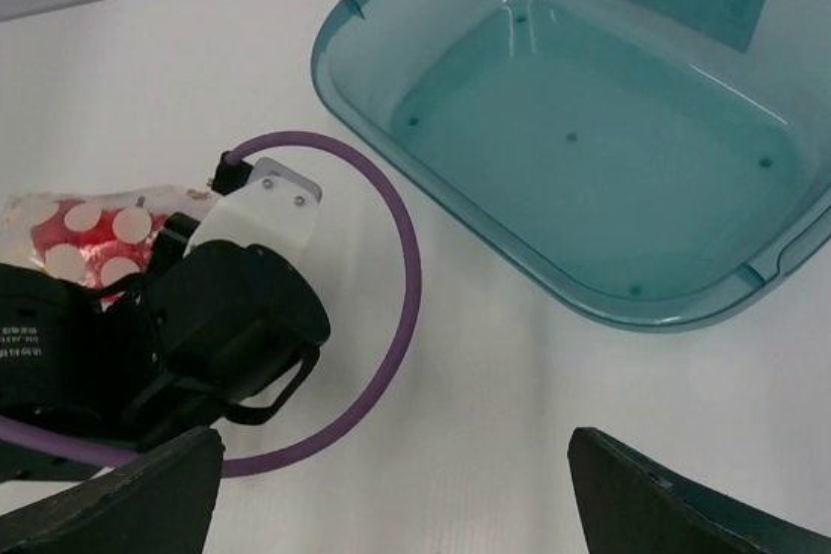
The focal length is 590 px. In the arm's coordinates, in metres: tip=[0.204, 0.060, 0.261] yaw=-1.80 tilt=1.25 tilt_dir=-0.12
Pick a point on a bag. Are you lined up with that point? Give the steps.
Bag: pixel (77, 233)
Going straight down, the gripper lands at: (509, 522)
Offset right in the image ~ -0.317 m
Offset up in the image ~ 0.218 m
Image right, in the arm's axes = (cos(yaw), sin(yaw)) = (cos(-1.80), sin(-1.80)) = (-0.227, -0.974)
Image up, in the arm's axes = (-sin(yaw), cos(yaw)) = (0.974, -0.227)
Move = offset right * image right + offset up * image up = -0.317 * (-0.227, -0.974) + 0.218 * (0.974, -0.227) = (0.284, 0.259) m
Goal = tip + move = (0.204, 0.060) + (0.284, 0.259) = (0.488, 0.319) m
Length of the move = sqrt(0.284**2 + 0.259**2) = 0.384 m
Lined up (within 0.02 m)? 0.384 >= 0.02, so no
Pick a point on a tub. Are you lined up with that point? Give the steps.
Tub: pixel (590, 141)
Going straight down, the gripper lands at: (509, 522)
Offset right in the image ~ 0.077 m
Offset up in the image ~ 0.277 m
Image right, in the arm's axes = (cos(yaw), sin(yaw)) = (cos(-1.80), sin(-1.80)) = (-0.227, -0.974)
Image up, in the arm's axes = (-sin(yaw), cos(yaw)) = (0.974, -0.227)
Move = offset right * image right + offset up * image up = 0.077 * (-0.227, -0.974) + 0.277 * (0.974, -0.227) = (0.252, -0.138) m
Goal = tip + move = (0.204, 0.060) + (0.252, -0.138) = (0.456, -0.078) m
Length of the move = sqrt(0.252**2 + (-0.138)**2) = 0.287 m
Lined up (within 0.02 m)? 0.287 >= 0.02, so no
